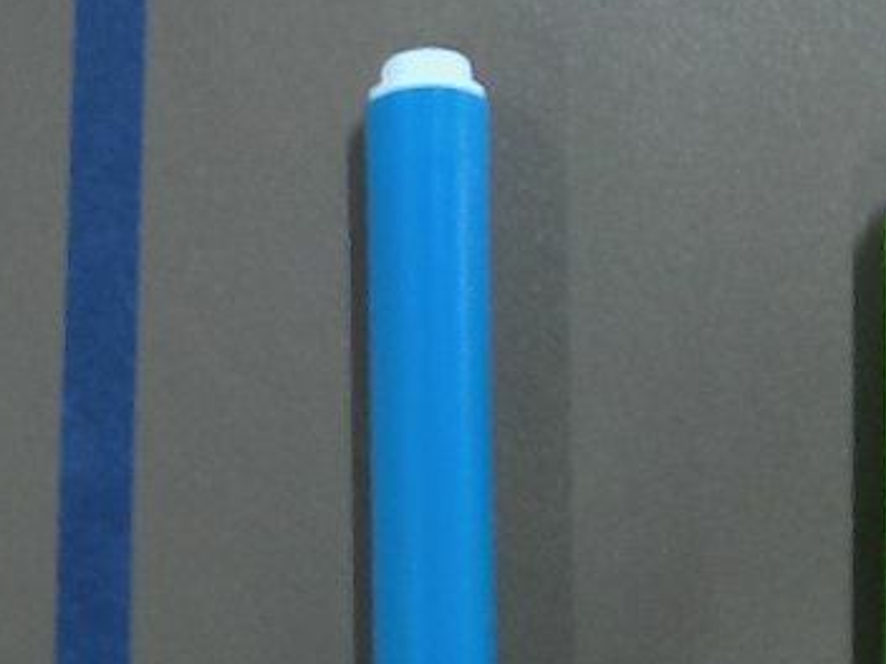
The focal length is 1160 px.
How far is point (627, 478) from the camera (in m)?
0.156
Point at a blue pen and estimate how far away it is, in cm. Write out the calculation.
Location: (435, 513)
Edge pixels: (370, 484), (494, 481)
Span in pixels = sqrt((494 - 370)^2 + (484 - 481)^2) = 124 px
Physical span ≈ 1.6 cm
Distance = focal length * physical span / span in pixels = 1160 * 1.6 / 124 = 15.0 cm
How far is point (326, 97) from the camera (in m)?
0.162
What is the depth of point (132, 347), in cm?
15.9
